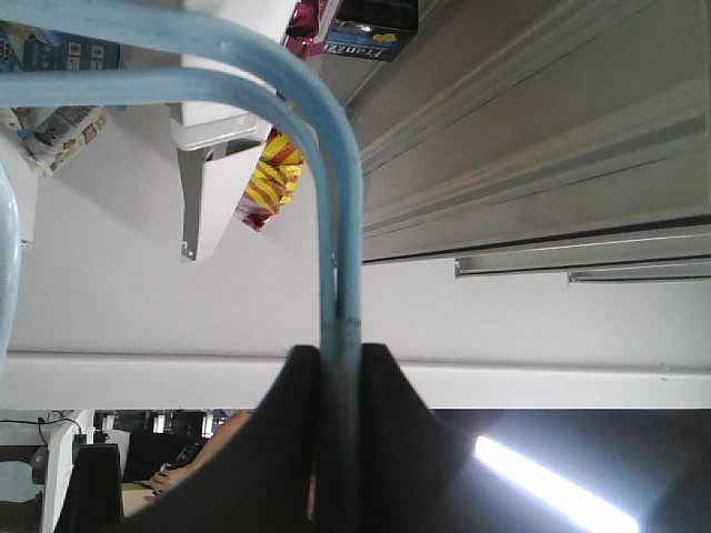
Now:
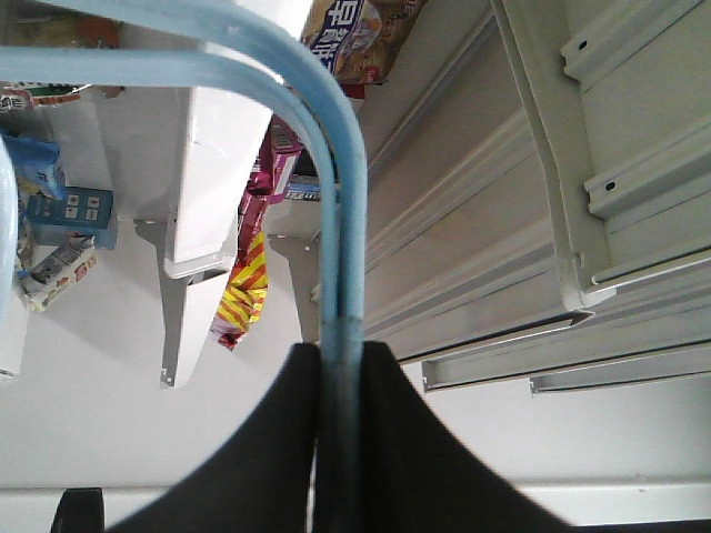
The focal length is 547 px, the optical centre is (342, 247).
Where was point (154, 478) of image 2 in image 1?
[178, 346]
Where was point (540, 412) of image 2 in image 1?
[571, 300]
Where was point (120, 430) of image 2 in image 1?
[142, 299]
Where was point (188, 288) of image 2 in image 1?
[206, 164]
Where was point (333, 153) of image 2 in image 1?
moved
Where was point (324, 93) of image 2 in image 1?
moved
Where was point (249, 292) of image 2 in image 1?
[281, 169]
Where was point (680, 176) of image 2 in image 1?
out of view
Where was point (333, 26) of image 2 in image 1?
out of view
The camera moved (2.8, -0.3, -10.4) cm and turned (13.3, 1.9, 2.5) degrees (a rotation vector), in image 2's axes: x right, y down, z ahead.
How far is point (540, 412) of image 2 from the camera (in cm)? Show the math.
Same point in image 1: (571, 300)
Lens distortion: small
Without the rotation = (571, 300) rotated by (-13.3, -1.9, -2.5) degrees = (565, 422)
Parallax in x = 565 - 540 = 25 px
Pixels from centre = 565 - 342 = 223 px
Depth = (focal length * move right - pixels from centre * move ahead) / parallax = (547 * 2.8 - 223 * (-10.4)) / 25 = (1531.6 - (-2319.2)) / 25 = 3850.8 / 25 = 154.0 cm
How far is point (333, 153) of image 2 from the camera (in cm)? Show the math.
Same point in image 1: it moved, so can't triangulate
Estimated depth ≈ 10.2 cm
